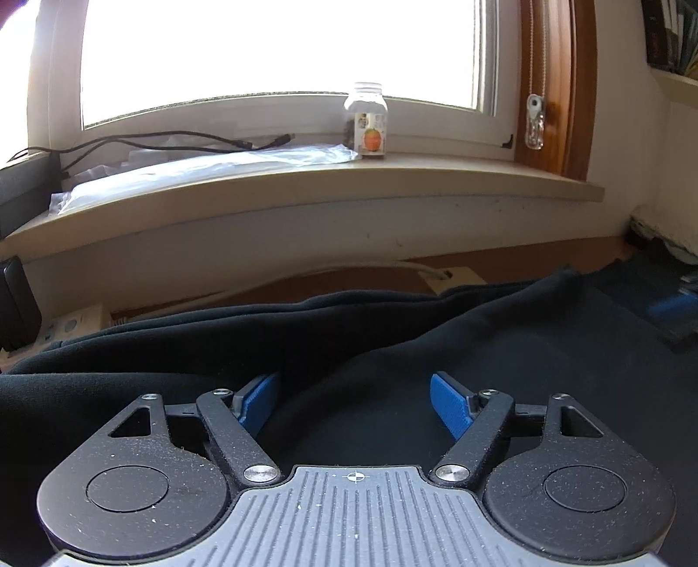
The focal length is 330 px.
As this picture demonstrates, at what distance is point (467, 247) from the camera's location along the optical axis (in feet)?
1.275

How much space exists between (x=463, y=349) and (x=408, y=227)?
0.217 meters

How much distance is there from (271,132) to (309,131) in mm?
43

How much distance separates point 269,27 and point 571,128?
16.94 inches

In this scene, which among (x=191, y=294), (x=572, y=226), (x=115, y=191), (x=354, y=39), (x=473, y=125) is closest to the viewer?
(x=115, y=191)

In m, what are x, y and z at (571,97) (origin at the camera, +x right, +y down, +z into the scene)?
(0.314, -0.293, 0.331)

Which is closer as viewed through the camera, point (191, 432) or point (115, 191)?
point (191, 432)

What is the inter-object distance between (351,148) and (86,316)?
290 mm

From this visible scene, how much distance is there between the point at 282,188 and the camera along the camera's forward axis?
0.225 m

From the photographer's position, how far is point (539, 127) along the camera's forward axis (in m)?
0.384

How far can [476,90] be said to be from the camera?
0.407 metres

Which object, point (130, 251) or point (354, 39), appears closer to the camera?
point (130, 251)

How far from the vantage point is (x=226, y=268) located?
0.902ft

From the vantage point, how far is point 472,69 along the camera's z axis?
38.9 centimetres

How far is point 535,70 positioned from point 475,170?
29.2 centimetres

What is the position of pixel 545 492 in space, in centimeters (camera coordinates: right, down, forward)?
(3.4, 3.5, 4.4)

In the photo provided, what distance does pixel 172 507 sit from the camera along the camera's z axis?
0.040 m

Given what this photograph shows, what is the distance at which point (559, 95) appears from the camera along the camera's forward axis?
1.131 feet

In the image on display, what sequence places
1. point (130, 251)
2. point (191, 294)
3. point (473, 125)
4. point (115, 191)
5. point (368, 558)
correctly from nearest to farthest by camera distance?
point (368, 558) → point (115, 191) → point (130, 251) → point (191, 294) → point (473, 125)

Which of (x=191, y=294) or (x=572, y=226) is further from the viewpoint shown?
(x=572, y=226)

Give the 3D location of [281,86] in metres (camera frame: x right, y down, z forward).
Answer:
(-0.088, -0.246, 0.313)

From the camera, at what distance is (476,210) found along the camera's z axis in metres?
0.367

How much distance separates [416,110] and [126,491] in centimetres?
44.4
